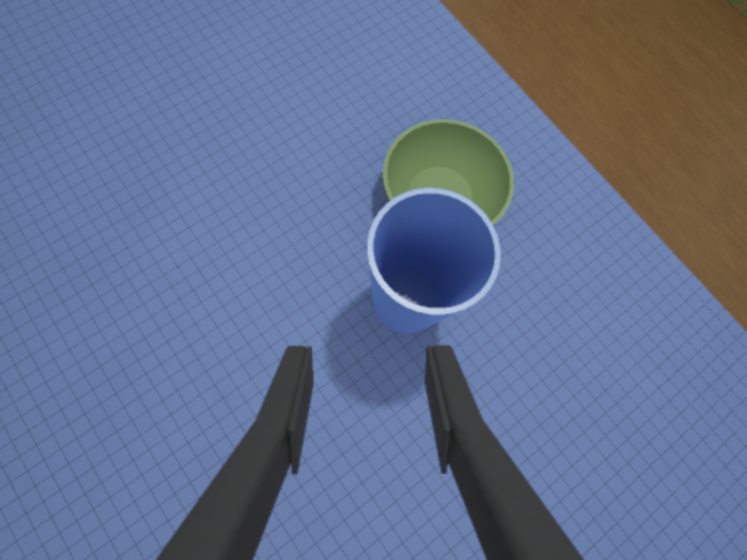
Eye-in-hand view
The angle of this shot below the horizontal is 72 deg.
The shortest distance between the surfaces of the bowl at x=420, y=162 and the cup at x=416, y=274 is 0.014 m.
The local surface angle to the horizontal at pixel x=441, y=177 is 0 deg.
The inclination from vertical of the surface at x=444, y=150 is 42 deg.
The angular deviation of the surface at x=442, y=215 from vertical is 6 deg.
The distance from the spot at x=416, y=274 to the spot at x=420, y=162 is 0.098 m.
